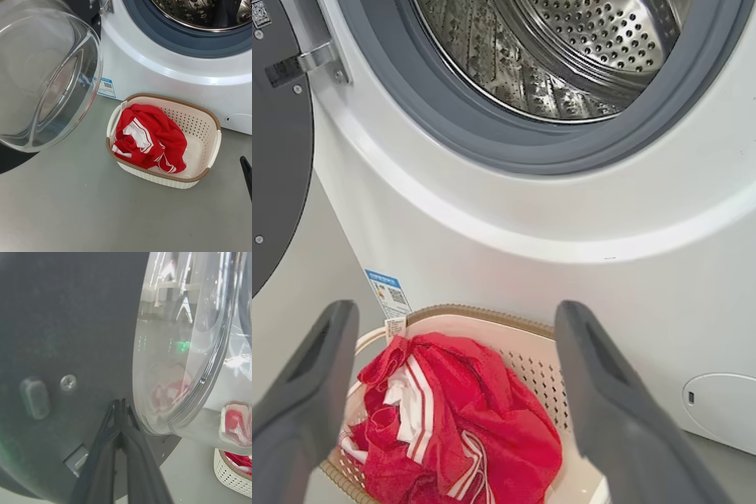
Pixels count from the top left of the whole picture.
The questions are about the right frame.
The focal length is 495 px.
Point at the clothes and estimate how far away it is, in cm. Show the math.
Location: (451, 438)
Opposite edges: (366, 411), (561, 462)
Size in pixels = √((561 − 366)² + (462 − 411)²) = 202 px
Actual size ≈ 19.2 cm
Distance = focal length × actual size / size in pixels = 495 × 19.2 / 202 = 47.0 cm
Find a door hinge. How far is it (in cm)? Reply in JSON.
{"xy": [306, 9], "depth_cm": 42.8}
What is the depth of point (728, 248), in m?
0.324
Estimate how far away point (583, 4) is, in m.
0.549
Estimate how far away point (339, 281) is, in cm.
88.7
